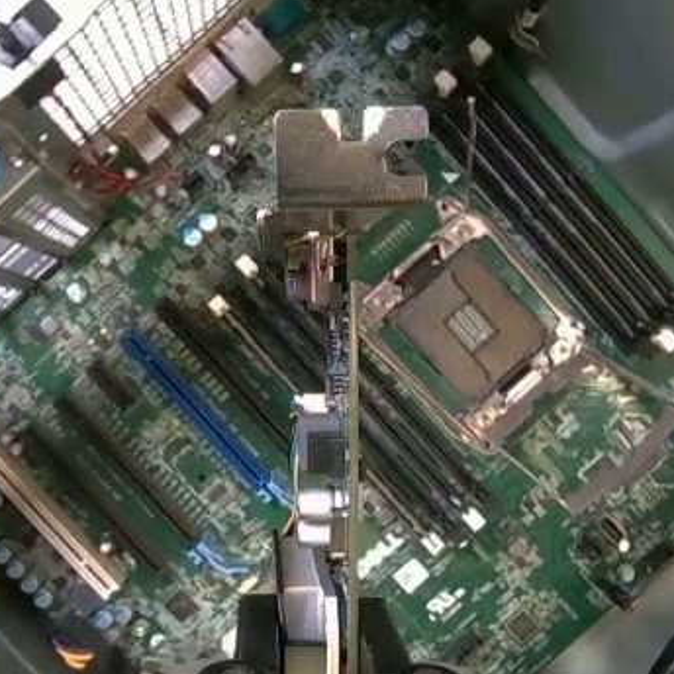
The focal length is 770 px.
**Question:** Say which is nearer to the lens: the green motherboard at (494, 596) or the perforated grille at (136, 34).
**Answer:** The nearer one is the perforated grille.

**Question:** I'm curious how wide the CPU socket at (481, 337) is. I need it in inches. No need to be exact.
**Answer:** Roughly 3 in.

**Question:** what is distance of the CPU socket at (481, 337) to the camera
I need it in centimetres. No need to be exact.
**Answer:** Maybe 34 cm.

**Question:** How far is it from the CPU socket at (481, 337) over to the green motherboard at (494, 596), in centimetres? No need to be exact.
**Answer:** About 12 cm, straight-line.

